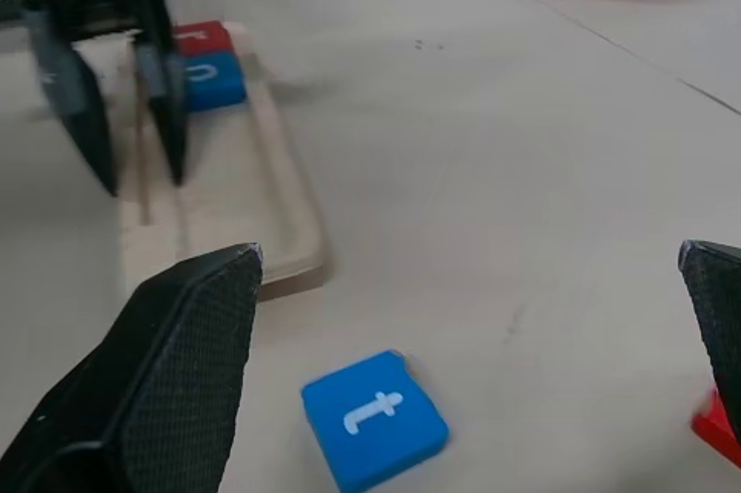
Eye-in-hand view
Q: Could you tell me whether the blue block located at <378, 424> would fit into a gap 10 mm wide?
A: Nope
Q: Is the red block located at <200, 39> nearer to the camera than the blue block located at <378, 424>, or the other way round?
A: It looks like the blue block is nearer.
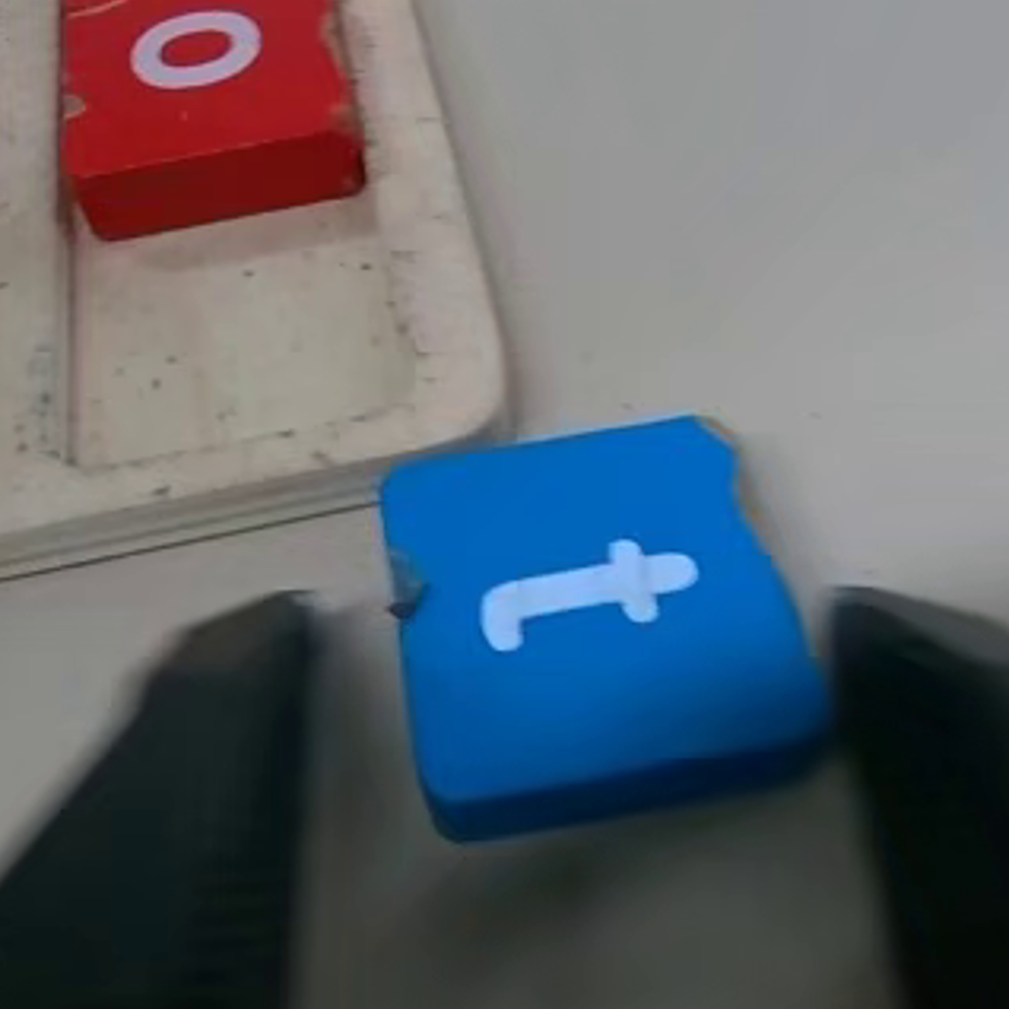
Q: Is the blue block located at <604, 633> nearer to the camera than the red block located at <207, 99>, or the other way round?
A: It looks like the blue block is nearer.
